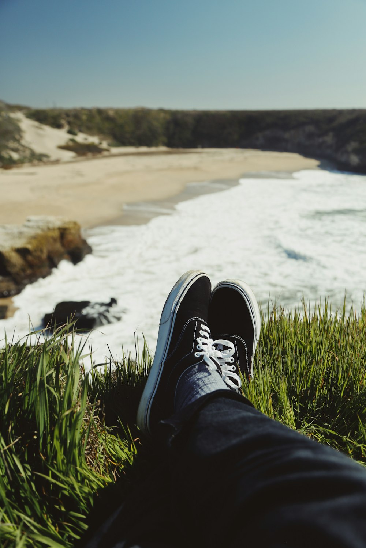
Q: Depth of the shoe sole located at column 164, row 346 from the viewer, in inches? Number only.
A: 29
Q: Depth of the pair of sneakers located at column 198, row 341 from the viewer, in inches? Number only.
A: 29
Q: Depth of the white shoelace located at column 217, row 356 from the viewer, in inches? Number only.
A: 28
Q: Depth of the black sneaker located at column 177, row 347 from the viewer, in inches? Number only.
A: 29
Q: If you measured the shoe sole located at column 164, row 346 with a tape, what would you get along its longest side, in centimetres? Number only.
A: 26
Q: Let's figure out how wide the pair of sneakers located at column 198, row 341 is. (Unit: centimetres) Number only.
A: 18
